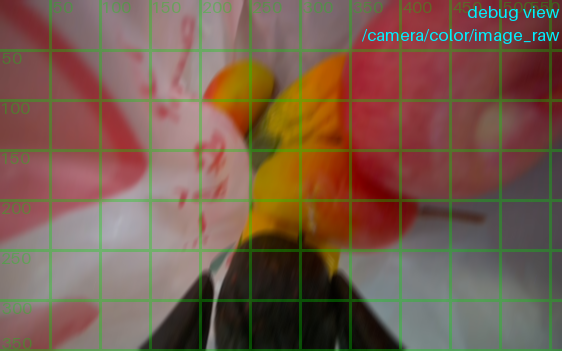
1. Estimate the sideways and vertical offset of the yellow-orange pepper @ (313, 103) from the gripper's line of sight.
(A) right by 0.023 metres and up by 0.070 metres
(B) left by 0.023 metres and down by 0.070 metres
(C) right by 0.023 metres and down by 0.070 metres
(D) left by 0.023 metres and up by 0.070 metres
A
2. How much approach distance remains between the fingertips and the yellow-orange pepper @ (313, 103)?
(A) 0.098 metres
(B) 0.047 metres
B
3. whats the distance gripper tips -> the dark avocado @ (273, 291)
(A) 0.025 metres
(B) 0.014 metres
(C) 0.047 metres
A
